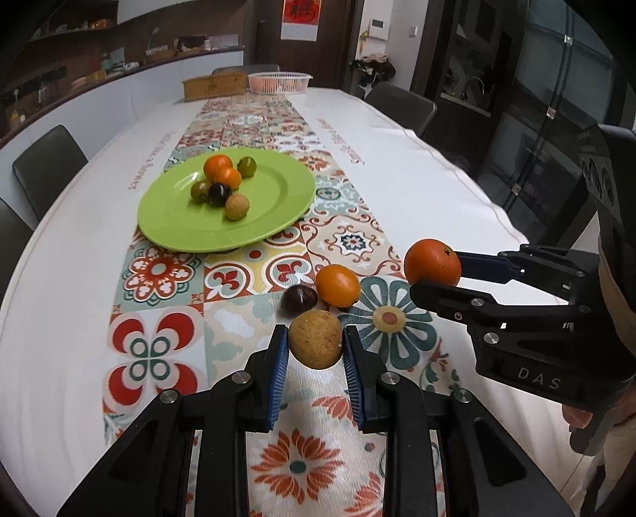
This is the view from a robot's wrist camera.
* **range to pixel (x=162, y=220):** 9.0 inches
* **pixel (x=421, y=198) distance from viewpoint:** 13.1 inches
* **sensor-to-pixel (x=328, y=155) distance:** 15.2 inches
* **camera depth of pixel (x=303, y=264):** 8.9 inches
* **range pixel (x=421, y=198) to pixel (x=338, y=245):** 7.2 inches
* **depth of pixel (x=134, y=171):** 13.0 inches
